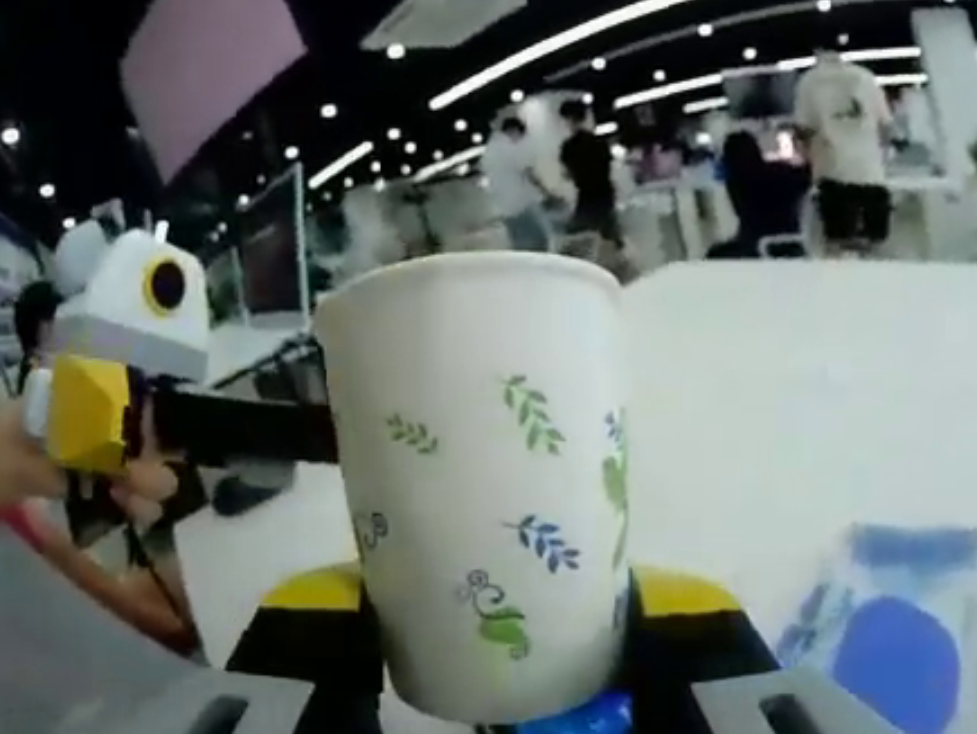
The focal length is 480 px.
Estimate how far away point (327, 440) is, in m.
0.189
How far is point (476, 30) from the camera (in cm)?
303.6
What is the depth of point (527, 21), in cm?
347.6
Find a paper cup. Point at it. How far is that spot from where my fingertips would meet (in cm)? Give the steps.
Where the fingertips would meet: at (538, 555), depth ≈ 12.8 cm
Paper cup: at (476, 363), depth ≈ 7.6 cm
Forward = object depth − fingertip depth = 7.6 − 12.8 = -5.2 cm
Right of the fingertips ≈ -1.5 cm
Down from the fingertips ≈ -5.5 cm
Distance = √(forward² + right² + down²) = √((-5.2)² + (-1.5)² + (-5.5)²) = 7.7 cm
